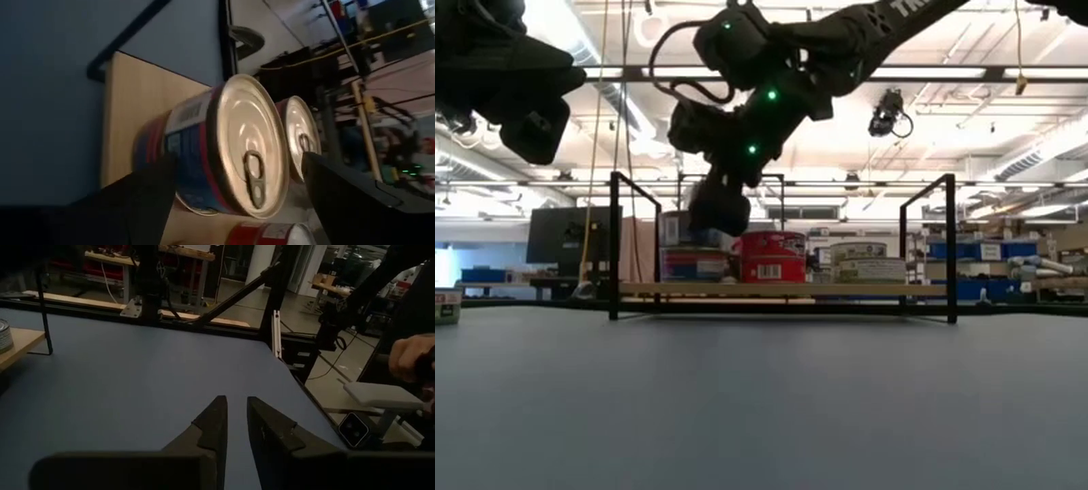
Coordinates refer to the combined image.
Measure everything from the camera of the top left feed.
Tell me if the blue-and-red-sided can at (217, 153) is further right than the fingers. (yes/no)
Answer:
No
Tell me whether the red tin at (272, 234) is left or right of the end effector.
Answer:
Right
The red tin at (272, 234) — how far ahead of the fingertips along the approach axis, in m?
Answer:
0.057 meters
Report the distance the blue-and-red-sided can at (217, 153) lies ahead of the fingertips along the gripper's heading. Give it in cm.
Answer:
0.5 centimeters
